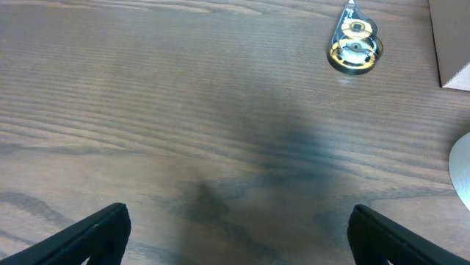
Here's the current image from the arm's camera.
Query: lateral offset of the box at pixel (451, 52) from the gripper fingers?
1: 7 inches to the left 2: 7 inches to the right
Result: 2
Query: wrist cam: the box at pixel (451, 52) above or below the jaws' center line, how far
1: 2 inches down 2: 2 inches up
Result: 2
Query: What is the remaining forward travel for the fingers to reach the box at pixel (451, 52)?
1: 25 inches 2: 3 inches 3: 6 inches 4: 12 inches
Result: 3
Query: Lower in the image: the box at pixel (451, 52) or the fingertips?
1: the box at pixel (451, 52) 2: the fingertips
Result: 2
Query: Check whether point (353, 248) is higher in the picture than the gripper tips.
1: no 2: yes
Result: 1
